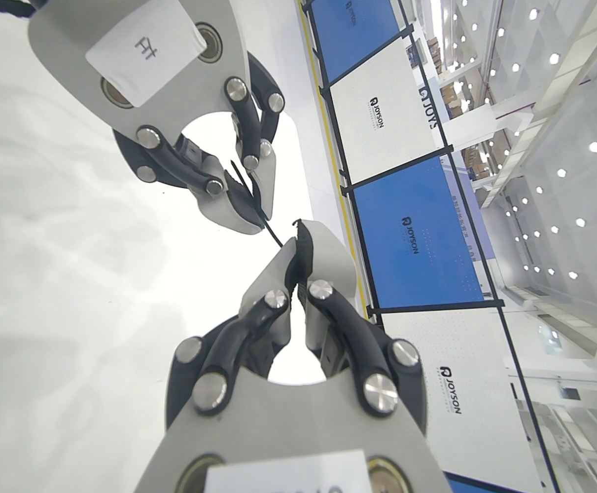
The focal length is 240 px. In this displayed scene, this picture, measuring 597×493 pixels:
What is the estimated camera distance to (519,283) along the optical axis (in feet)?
19.613

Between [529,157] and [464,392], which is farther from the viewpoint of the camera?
[529,157]

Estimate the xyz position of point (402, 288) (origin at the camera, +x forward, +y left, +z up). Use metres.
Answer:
(2.295, -1.082, -0.431)

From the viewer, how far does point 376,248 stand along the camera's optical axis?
247.5 centimetres

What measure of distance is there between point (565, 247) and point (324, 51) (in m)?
7.127

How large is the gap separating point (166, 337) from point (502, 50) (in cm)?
748.0

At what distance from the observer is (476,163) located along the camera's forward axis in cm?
553.9

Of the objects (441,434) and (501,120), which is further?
(501,120)

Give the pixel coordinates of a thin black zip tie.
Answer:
[267, 225]

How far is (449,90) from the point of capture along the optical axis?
4.731 m

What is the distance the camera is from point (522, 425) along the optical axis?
1.719 meters

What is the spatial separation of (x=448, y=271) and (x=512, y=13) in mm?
5700

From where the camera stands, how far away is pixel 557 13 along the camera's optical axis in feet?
11.378

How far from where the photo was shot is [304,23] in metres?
2.901

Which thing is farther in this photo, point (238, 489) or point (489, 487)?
point (489, 487)

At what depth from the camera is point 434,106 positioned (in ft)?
7.013

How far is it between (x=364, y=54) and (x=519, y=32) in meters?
4.233

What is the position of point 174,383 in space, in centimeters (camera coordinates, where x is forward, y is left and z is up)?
(6.6, 3.6, -4.0)
